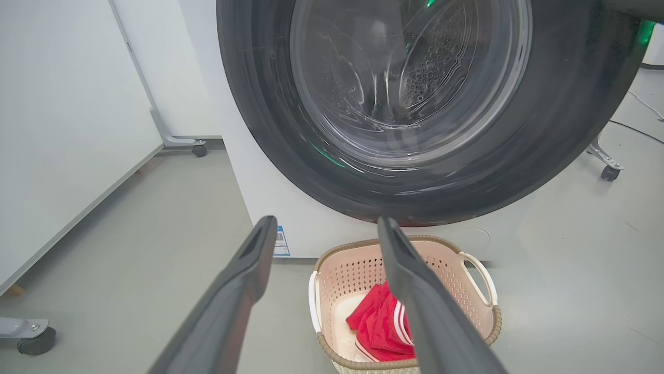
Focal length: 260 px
Estimate the distance from the camera to the surface at (227, 253). [mm] Reply in plain English.
Roughly 671 mm from the viewpoint.
How far is the surface at (227, 253) to the surface at (547, 209)? [mm] Reply in plain English.
roughly 927 mm
Next, the distance between the surface at (171, 146) and the surface at (365, 85). [mm] Reply in plain English.
That's roughly 1083 mm.
How much more depth does the surface at (547, 209) have than the surface at (596, 265)? [mm] Reply in plain English.
Approximately 167 mm.
How far is it from the surface at (596, 265) over to the surface at (384, 302)? [mm] Reply in plain English.
Estimated: 580 mm.
What's the z-distance of the surface at (171, 146) from the camera? [mm] Reply in plain English.
Roughly 1155 mm from the viewpoint.
How far is the surface at (365, 85) from me, looking through this camera? [mm] Reply in plain English.
Depth: 410 mm.
